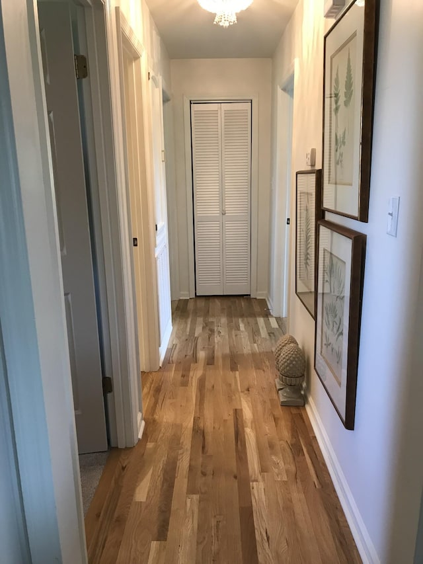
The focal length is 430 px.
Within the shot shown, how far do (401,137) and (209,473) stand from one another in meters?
1.67

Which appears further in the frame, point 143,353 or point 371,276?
point 143,353

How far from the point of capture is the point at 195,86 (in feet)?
14.4

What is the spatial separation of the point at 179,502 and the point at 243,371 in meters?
1.34

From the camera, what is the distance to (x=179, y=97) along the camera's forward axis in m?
4.43

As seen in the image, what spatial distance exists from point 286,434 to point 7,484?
1669 mm

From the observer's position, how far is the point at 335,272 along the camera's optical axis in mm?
1847

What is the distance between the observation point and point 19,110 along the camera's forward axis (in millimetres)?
931

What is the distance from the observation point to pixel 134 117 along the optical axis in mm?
2660

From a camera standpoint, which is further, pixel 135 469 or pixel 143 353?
pixel 143 353

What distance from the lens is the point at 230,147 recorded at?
4566 mm

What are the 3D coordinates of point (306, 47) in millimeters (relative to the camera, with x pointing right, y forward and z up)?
(574, 2590, 1421)

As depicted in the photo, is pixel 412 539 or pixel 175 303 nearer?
pixel 412 539

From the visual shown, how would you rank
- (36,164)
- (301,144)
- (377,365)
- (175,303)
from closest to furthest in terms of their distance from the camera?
(36,164) < (377,365) < (301,144) < (175,303)

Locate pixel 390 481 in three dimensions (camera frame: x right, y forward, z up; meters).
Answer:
(0.57, 1.36, -0.63)

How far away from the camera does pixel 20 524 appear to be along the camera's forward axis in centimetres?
104

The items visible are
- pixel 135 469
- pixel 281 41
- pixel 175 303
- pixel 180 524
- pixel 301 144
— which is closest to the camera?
pixel 180 524

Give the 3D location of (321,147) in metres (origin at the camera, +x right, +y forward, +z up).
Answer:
(0.57, 2.23, 0.70)

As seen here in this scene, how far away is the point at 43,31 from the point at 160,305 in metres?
2.09

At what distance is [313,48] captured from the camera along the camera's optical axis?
2402 millimetres

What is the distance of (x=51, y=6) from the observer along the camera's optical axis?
1766 mm

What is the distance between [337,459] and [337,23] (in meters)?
1.90

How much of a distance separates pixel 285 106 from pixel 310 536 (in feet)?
11.1
